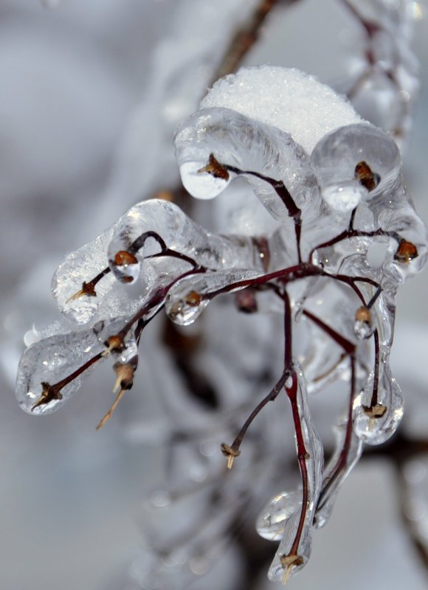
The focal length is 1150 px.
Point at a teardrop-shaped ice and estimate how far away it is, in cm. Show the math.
Position in the image: (173, 239)
Edges: (112, 236), (254, 248)
Apparent size = sqrt((254 - 112)^2 + (248 - 236)^2) = 143 px
True size ≈ 1.8 cm
Depth = focal length * true size / apparent size = 1150 * 1.8 / 143 = 14.5 cm
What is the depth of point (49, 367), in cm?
14.6
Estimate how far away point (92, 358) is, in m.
0.149
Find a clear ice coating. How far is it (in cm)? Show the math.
Position in the image: (201, 293)
Edges: (165, 311), (255, 271)
Apparent size = sqrt((255 - 165)^2 + (311 - 271)^2) = 98 px
True size ≈ 1.3 cm
Depth = focal length * true size / apparent size = 1150 * 1.3 / 98 = 15.3 cm
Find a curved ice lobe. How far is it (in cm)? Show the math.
Position in the image: (294, 521)
Edges: (284, 580), (300, 369)
Apparent size = sqrt((300 - 284)^2 + (580 - 369)^2) = 212 px
True size ≈ 2.8 cm
Depth = focal length * true size / apparent size = 1150 * 2.8 / 212 = 15.2 cm
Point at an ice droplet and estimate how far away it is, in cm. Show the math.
Position in the image: (54, 369)
Edges: (19, 404), (91, 330)
Apparent size = sqrt((91 - 19)^2 + (404 - 330)^2) = 103 px
True size ≈ 1.3 cm
Depth = focal length * true size / apparent size = 1150 * 1.3 / 103 = 14.5 cm
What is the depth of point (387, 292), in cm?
14.8
